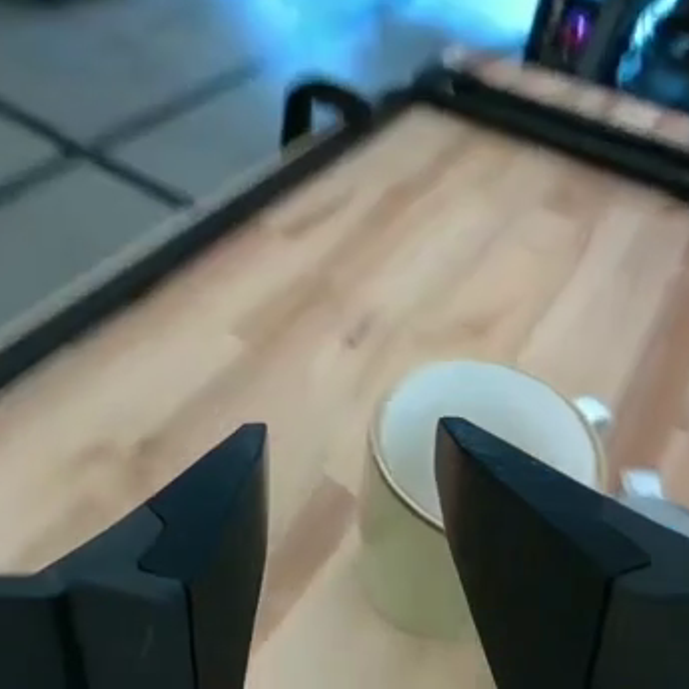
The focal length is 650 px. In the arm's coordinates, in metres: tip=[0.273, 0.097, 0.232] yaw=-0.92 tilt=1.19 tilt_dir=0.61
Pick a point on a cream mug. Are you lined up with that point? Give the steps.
Cream mug: at (552, 426)
Where the gripper would land if it went straight down: below the picture
Error right in the picture ~ 0.112 m
Error up in the picture ~ 0.111 m
Picture right, in the arm's axes = (cos(yaw), sin(yaw)) = (cos(-0.92), sin(-0.92)) = (0.606, -0.796)
Picture up, in the arm's axes = (-sin(yaw), cos(yaw)) = (0.796, 0.606)
Move = error right * picture right + error up * picture up = 0.112 * (0.606, -0.796) + 0.111 * (0.796, 0.606) = (0.156, -0.022) m
Goal = tip + move = (0.273, 0.097) + (0.156, -0.022) = (0.429, 0.075) m
Distance to move = sqrt(0.156**2 + (-0.022)**2) = 0.158 m
Lined up (within 0.02 m)? 0.158 >= 0.02, so no
